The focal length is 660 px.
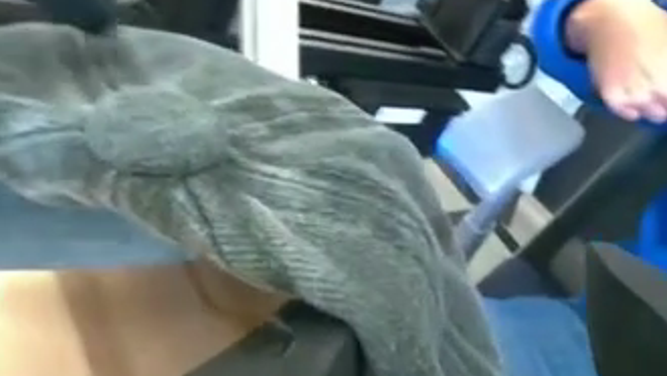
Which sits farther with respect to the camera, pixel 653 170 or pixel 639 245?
pixel 653 170

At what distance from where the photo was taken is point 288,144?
100 mm

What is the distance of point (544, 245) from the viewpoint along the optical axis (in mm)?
924

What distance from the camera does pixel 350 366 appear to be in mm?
74

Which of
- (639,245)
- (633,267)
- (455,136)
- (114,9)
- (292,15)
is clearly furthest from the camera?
(639,245)

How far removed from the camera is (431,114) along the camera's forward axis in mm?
496

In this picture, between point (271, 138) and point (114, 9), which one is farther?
point (114, 9)

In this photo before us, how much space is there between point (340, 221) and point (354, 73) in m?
0.37

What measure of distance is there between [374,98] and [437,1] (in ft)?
0.42

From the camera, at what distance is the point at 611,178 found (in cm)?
85.0

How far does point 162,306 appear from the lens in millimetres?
250

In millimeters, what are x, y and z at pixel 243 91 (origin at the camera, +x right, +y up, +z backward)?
(-14, 16, -111)

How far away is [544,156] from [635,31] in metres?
0.18

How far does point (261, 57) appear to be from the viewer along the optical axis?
31.9cm

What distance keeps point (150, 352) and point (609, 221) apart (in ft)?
2.51

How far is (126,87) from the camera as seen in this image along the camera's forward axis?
11.0cm

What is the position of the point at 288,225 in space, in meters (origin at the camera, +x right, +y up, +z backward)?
(-0.006, -0.005, -0.090)
